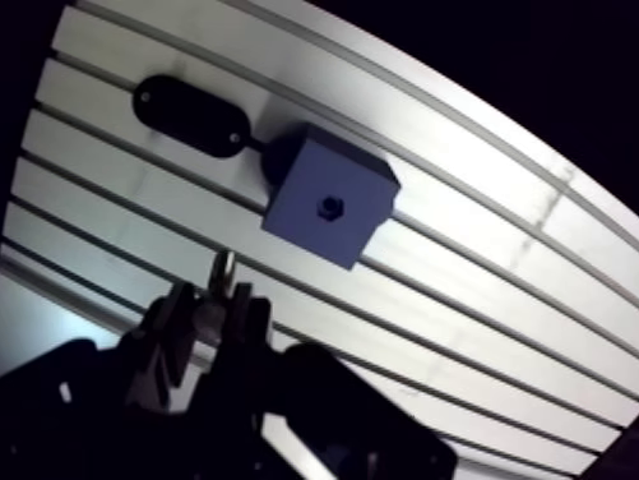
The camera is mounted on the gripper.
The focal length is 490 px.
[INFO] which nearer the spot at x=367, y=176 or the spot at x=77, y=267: spot at x=367, y=176
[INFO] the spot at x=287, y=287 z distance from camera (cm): 44.8
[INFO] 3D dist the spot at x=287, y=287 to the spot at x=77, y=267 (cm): 21.0
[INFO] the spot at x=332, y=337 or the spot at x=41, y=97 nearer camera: spot at x=41, y=97
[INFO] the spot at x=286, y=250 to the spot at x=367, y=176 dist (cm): 12.8
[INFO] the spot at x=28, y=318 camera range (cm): 44.7
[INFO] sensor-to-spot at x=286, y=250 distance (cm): 43.3
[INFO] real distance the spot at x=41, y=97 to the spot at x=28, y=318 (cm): 23.2
